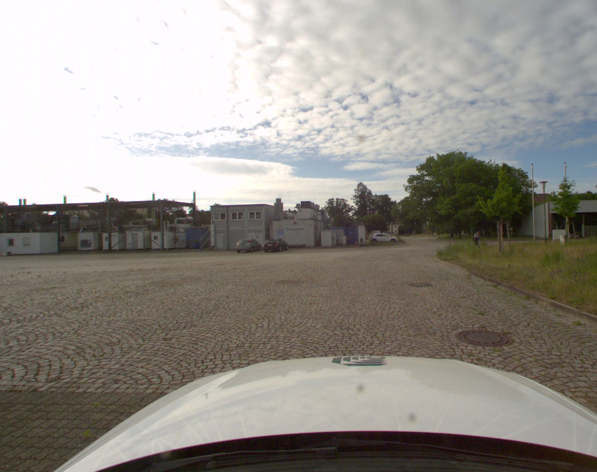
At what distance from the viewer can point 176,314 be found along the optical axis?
7077mm

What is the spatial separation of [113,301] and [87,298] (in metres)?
1.16

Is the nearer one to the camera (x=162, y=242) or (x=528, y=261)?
(x=528, y=261)

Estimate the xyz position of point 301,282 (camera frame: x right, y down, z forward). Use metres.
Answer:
(0.20, 1.49, 10.85)

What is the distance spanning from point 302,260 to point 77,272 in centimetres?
1123

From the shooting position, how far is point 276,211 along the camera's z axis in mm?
44725

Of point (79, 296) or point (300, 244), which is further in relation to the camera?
point (300, 244)

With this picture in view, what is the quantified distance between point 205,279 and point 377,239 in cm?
4217

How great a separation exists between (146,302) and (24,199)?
71308 millimetres

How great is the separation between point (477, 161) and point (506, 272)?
163 ft

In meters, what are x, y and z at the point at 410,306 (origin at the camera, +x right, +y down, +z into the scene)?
(2.38, 1.46, 6.65)

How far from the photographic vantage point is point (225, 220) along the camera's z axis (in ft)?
151

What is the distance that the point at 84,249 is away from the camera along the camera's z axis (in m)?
54.5

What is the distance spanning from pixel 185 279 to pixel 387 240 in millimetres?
42255

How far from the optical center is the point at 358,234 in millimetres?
43417

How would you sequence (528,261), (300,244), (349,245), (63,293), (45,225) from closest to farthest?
(63,293), (528,261), (300,244), (349,245), (45,225)

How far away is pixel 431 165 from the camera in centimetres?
6163

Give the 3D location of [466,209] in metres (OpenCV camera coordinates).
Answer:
(28.14, -4.38, 50.76)

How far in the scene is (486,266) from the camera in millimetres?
12437

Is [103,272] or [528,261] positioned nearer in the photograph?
[528,261]

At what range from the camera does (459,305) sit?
6389 millimetres

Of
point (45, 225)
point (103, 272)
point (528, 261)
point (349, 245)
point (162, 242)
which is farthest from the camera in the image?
point (45, 225)

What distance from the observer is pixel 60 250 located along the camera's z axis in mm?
55613
